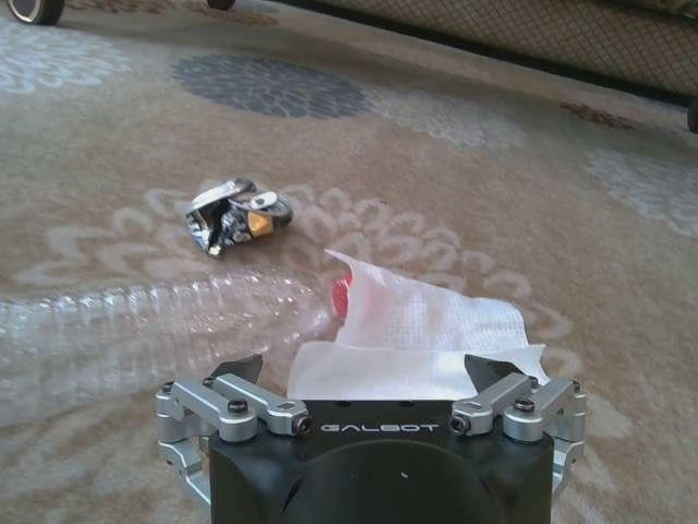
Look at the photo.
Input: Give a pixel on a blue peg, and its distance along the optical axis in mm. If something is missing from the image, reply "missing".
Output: missing
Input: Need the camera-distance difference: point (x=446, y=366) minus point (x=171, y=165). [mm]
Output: -180 mm
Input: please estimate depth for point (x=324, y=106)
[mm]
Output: 750 mm
